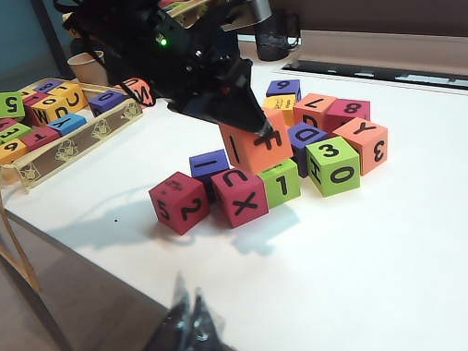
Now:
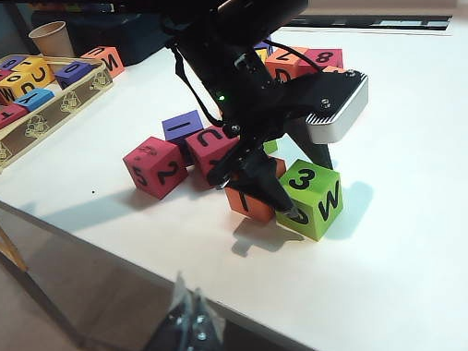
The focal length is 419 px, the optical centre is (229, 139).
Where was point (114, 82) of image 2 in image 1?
[144, 113]
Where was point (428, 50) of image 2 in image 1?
[456, 109]
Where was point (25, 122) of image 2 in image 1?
[56, 145]
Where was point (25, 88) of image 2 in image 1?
[59, 111]
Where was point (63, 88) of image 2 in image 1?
[95, 115]
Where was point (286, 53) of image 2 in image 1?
[315, 100]
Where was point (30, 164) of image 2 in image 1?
[57, 187]
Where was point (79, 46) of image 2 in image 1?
[114, 76]
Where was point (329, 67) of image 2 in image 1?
[356, 119]
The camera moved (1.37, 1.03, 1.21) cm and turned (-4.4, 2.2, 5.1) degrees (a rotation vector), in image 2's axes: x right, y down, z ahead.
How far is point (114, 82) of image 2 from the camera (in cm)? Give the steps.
In image 1: (144, 113)
Lens distortion: small
Without the rotation = (144, 113) rotated by (4.4, -2.2, -5.1) degrees = (123, 89)
Parallax in x = 123 − 114 = 9 px, too small to triangulate
Estimated depth ≈ 81.4 cm
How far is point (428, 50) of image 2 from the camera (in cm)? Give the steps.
In image 1: (456, 109)
Lens distortion: small
Without the rotation = (456, 109) rotated by (4.4, -2.2, -5.1) degrees = (433, 58)
Parallax in y = 58 − 50 = 8 px, too small to triangulate
Estimated depth ≈ 64.5 cm
